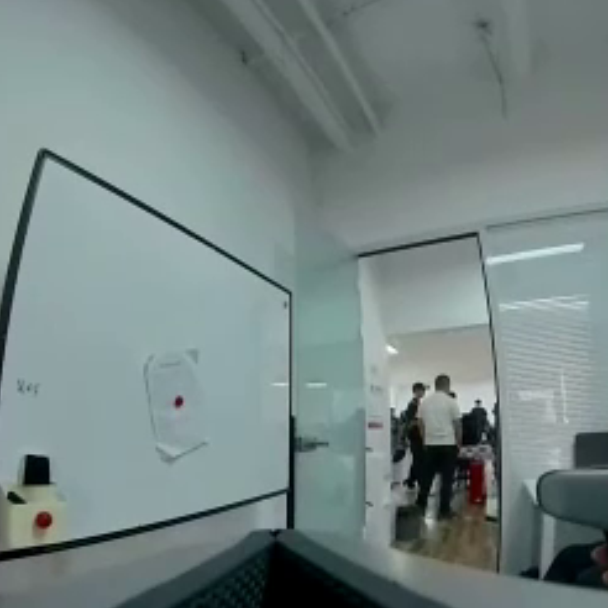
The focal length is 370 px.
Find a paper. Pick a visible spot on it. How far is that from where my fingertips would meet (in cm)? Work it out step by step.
Where the fingertips would meet: at (309, 527), depth ≈ 11.0 cm
Paper: at (176, 411), depth ≈ 103.5 cm
Ahead = object depth - fingertip depth = 103.5 - 11.0 = 92.5 cm
Right of the fingertips ≈ -31.5 cm
Down from the fingertips ≈ 10.6 cm
Distance = √(ahead² + right² + down²) = √(92.5² + (-31.5)² + 10.6²) = 98.3 cm
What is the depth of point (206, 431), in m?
1.131
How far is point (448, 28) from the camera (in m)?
1.960
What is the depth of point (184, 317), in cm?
109.8
